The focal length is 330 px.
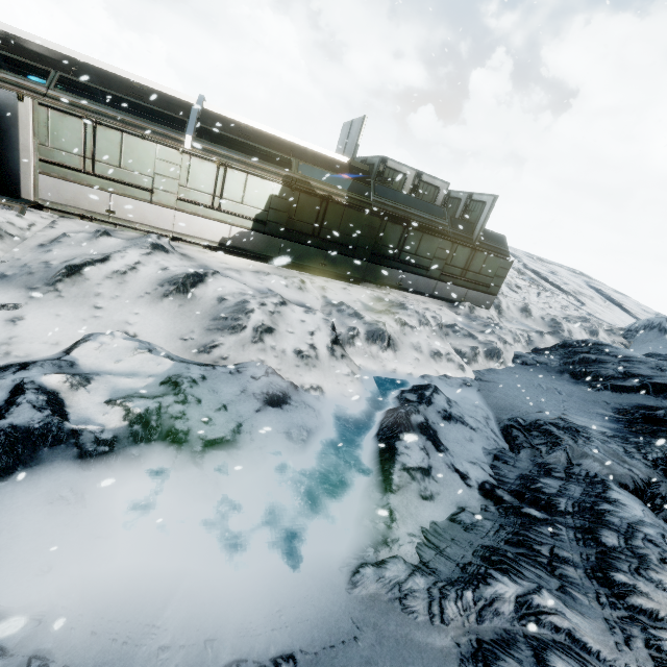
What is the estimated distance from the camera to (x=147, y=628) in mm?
2936

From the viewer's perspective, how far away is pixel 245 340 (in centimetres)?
745

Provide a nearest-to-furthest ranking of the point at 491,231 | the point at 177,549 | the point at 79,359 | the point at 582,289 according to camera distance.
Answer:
1. the point at 177,549
2. the point at 79,359
3. the point at 491,231
4. the point at 582,289

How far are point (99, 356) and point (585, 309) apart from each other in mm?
34797

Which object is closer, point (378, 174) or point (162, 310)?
point (162, 310)

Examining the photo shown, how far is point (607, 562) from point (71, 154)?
1443cm

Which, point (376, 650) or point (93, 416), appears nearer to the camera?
point (376, 650)

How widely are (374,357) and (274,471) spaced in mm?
4945

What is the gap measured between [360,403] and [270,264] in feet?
23.8

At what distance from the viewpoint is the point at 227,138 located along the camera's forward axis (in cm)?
1506

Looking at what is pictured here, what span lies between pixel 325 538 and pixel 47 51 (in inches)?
622

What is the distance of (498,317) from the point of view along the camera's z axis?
1642cm

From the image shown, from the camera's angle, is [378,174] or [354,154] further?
[354,154]

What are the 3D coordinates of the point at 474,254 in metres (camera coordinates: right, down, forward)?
(6.33, -3.53, 14.95)

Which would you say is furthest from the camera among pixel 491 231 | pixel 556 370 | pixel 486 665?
pixel 491 231

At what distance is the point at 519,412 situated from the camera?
8719 millimetres

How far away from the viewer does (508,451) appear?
22.8ft

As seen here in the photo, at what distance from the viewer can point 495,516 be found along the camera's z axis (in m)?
5.03

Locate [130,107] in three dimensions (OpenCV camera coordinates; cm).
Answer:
(-842, -937, 1385)

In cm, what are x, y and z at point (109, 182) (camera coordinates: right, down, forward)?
(-680, -458, 1015)

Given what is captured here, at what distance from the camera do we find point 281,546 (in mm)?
4121

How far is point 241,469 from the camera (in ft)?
15.9

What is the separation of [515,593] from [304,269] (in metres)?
11.3
